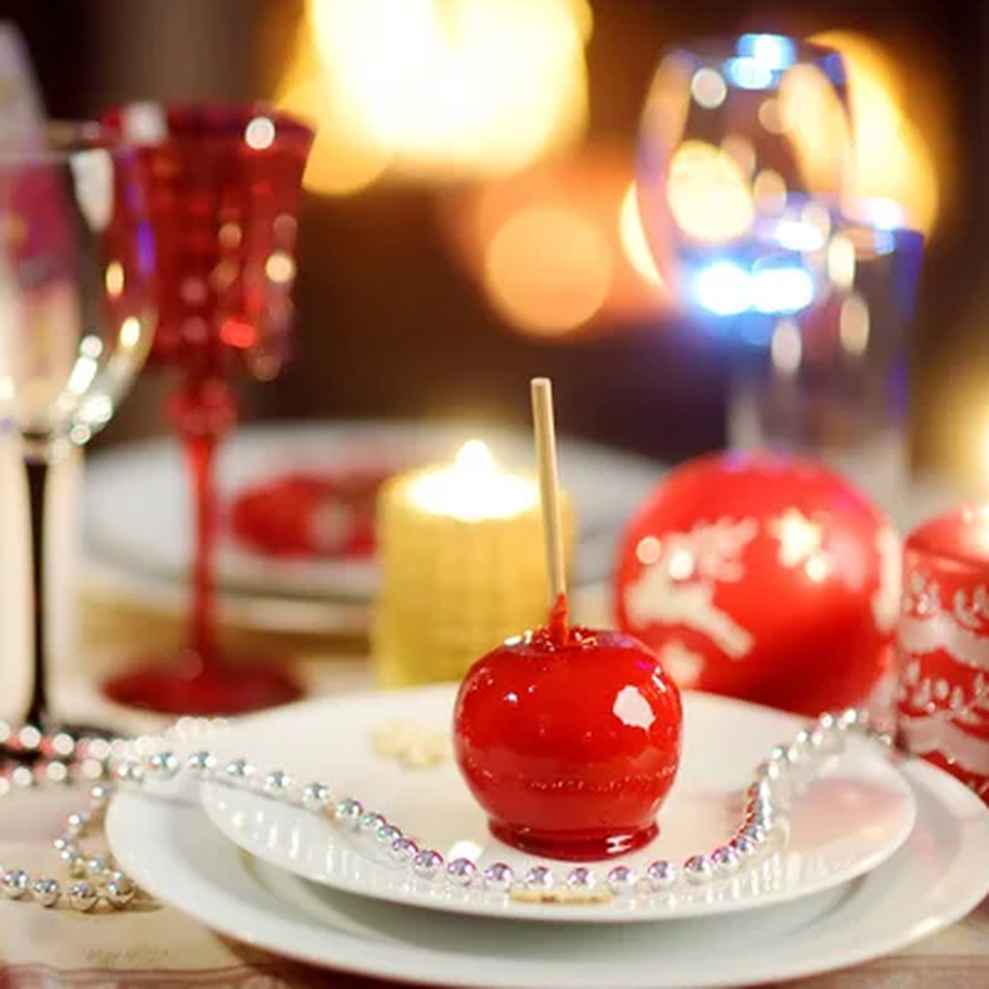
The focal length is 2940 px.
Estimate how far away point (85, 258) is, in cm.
100.2
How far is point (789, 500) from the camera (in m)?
1.03
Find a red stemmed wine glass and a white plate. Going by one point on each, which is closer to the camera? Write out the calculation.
Red stemmed wine glass: at (213, 342), depth: about 106.9 cm
White plate: at (456, 824), depth: about 89.6 cm
Depths: 89.6 < 106.9
Closer to the camera: white plate
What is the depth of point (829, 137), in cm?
112.3
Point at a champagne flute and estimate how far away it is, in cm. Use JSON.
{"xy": [38, 302], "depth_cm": 100.8}
